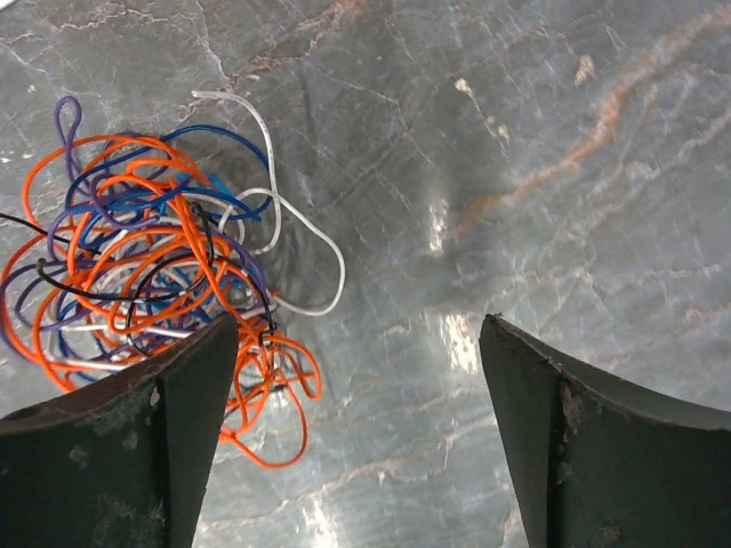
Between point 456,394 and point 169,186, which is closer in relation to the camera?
point 169,186

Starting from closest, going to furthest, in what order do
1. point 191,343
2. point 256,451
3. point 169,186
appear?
point 191,343
point 169,186
point 256,451

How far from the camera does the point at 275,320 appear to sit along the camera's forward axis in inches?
8.18

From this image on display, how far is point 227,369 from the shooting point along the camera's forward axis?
0.14 metres

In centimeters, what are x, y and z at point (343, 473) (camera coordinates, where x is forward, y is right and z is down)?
(22.6, -1.0, 10.1)

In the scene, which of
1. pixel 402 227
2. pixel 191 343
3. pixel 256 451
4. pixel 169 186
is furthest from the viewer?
pixel 256 451

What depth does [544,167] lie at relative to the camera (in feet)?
0.61

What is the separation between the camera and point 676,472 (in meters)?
0.06

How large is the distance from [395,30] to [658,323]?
0.17 metres

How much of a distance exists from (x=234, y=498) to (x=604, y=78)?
10.32 inches

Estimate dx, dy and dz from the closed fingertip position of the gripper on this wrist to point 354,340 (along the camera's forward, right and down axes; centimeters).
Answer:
(5.9, -0.2, 1.2)

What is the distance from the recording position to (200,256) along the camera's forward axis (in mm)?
164

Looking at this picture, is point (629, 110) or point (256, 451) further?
point (256, 451)

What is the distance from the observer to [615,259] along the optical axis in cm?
19.3

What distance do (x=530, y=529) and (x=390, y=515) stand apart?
5.49 inches

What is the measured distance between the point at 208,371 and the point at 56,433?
0.06 m

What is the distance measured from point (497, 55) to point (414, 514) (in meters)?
0.22

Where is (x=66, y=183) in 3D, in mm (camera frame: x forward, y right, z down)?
(198, -133, -41)

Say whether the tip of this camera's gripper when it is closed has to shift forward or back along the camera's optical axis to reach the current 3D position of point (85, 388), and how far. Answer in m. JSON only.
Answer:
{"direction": "back", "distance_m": 0.058}

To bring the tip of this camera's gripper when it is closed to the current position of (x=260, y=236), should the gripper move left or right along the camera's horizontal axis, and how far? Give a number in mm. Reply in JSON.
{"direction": "left", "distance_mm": 43}

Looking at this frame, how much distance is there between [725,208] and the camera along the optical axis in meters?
0.18

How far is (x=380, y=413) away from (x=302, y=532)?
84mm

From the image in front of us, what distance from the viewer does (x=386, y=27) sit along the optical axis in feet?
0.58

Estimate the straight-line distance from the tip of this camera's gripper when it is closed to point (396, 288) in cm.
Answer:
5.6

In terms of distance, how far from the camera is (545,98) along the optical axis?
0.587 feet

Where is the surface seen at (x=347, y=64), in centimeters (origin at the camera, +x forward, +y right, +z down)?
(18.0, -0.6, -8.5)

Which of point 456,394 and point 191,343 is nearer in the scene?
point 191,343
